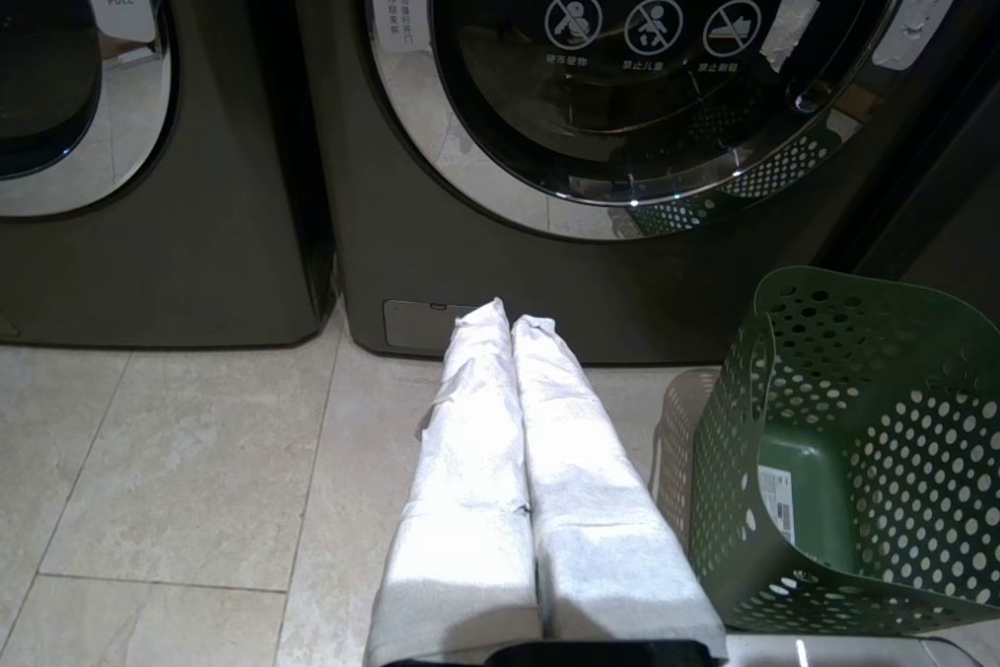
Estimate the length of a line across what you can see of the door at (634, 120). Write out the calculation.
Actual size ~ 50.0 cm
Edge pixels: (397, 120), (870, 120)
Apparent size = 870 - 397 = 473 px
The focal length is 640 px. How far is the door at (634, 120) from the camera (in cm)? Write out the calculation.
Depth = focal length * actual size / apparent size = 640 * 50.0 / 473 = 67.7 cm
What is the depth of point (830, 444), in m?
0.957
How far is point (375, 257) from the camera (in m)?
0.883
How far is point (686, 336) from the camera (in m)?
1.001
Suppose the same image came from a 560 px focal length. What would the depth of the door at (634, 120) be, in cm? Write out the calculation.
Depth = focal length * actual size / apparent size = 560 * 50.0 / 473 = 59.2 cm
